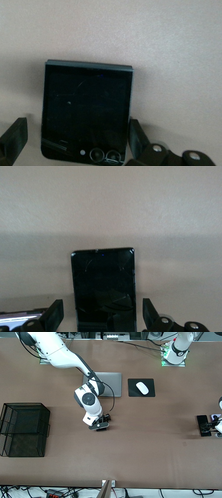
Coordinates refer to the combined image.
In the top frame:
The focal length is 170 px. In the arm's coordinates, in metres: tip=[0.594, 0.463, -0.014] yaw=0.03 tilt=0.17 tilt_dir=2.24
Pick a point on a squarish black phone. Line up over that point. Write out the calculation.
Squarish black phone: pixel (86, 109)
Where the gripper would land: (79, 122)
Error right in the image ≈ 0.011 m
Error up in the image ≈ 0.021 m
Image right, in the arm's axes = (cos(yaw), sin(yaw)) = (cos(0.03), sin(0.03)) = (1.000, 0.030)
Image up, in the arm's axes = (-sin(yaw), cos(yaw)) = (-0.030, 1.000)
Move = error right × image right + error up × image up = 0.011 × (1.000, 0.030) + 0.021 × (-0.030, 1.000) = (0.010, 0.021) m
Goal = tip + move = (0.594, 0.463) + (0.010, 0.021) = (0.604, 0.484) m
Length of the move = √(0.010² + 0.021²) = 0.023 m
Already lined up (within 0.02 m)? 0.023 ≥ 0.02, so no
